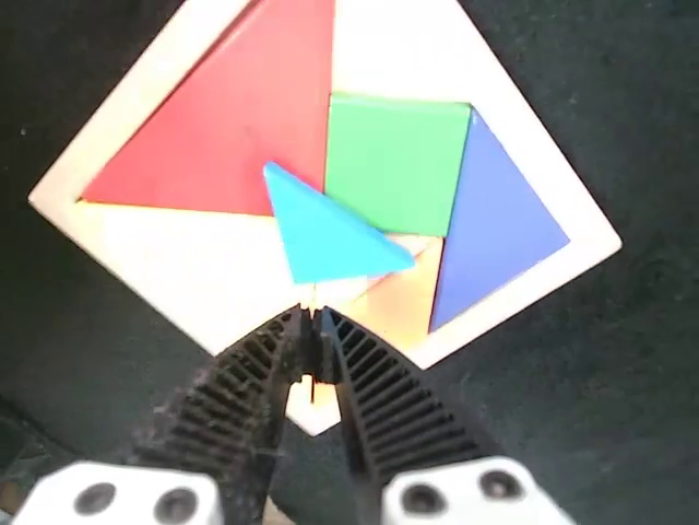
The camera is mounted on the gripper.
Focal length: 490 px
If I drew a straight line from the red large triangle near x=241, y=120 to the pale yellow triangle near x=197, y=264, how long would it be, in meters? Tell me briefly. My estimate is 0.047 m.
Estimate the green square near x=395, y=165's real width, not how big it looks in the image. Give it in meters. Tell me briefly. The green square near x=395, y=165: about 0.036 m.
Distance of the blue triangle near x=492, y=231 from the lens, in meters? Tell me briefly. That's 0.143 m.
